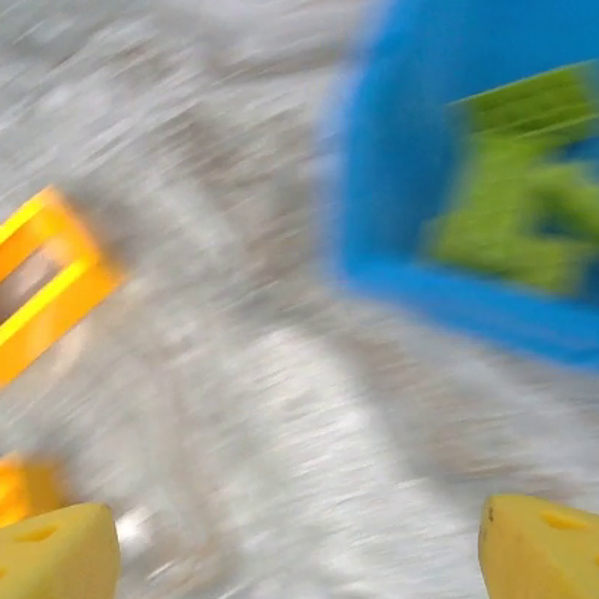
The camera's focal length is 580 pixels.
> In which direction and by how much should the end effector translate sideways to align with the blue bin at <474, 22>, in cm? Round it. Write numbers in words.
Ten centimetres to the right
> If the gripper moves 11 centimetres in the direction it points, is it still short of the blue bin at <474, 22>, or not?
Yes
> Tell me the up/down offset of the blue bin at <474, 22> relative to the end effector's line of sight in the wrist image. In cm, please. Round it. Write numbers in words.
Eight centimetres up
